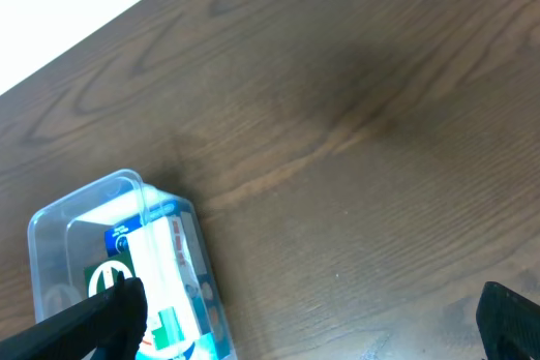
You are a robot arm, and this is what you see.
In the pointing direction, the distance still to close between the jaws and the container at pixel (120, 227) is 23.5 cm.
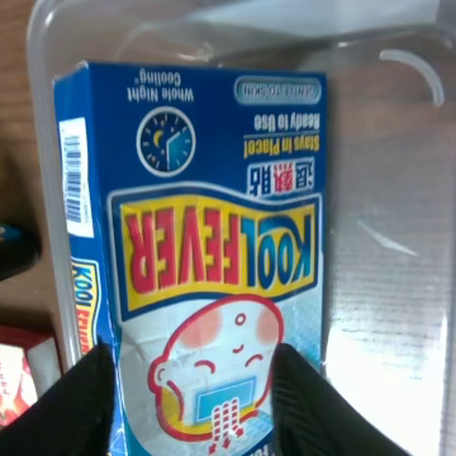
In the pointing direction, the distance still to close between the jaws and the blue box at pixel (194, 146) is 4.7 cm.
